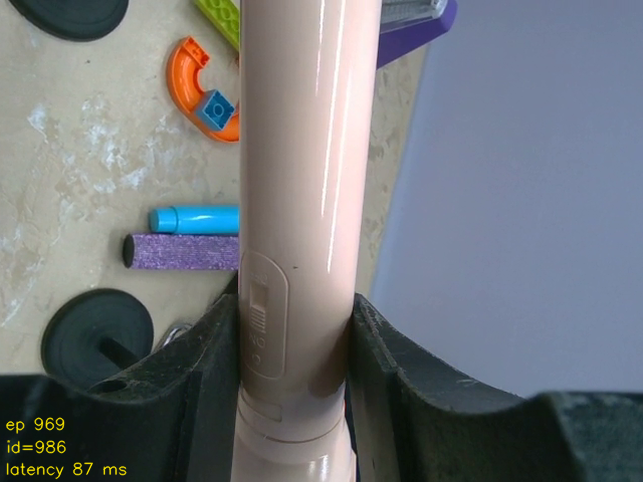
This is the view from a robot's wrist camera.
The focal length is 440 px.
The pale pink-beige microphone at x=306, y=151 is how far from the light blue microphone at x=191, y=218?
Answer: 396 mm
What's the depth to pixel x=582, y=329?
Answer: 615 mm
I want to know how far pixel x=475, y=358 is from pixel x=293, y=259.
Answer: 658 mm
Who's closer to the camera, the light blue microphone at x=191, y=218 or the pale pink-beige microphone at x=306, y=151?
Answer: the pale pink-beige microphone
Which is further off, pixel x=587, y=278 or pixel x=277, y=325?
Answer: pixel x=587, y=278
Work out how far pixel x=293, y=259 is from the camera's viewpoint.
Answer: 106 mm
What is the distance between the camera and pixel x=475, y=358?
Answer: 689 mm
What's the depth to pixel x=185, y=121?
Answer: 479 mm
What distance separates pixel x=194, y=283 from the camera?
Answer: 514 mm
